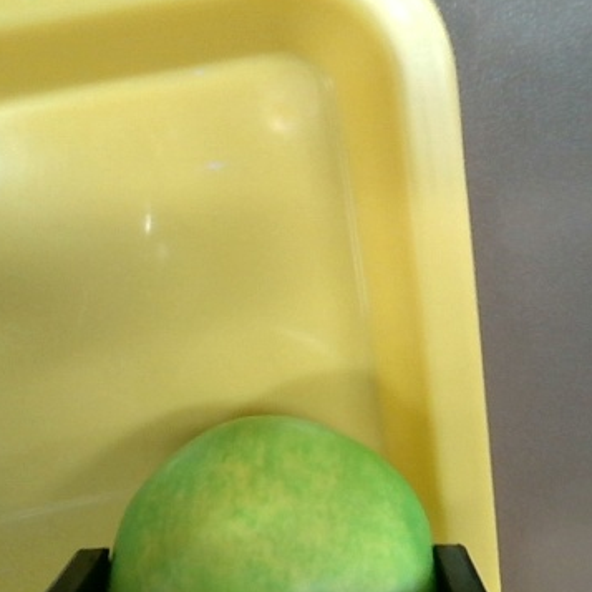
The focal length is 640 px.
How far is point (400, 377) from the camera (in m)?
0.172
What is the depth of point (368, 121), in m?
0.151
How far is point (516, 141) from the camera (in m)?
0.174
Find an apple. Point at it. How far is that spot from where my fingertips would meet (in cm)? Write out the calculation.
Where the fingertips would meet: pixel (271, 566), depth ≈ 16.4 cm
Apple: pixel (269, 562), depth ≈ 12.6 cm
Ahead = object depth − fingertip depth = 12.6 − 16.4 = -3.8 cm
Right of the fingertips ≈ 0.2 cm
Down from the fingertips ≈ -1.4 cm
Distance = √(ahead² + right² + down²) = √((-3.8)² + 0.2² + (-1.4)²) = 4.1 cm
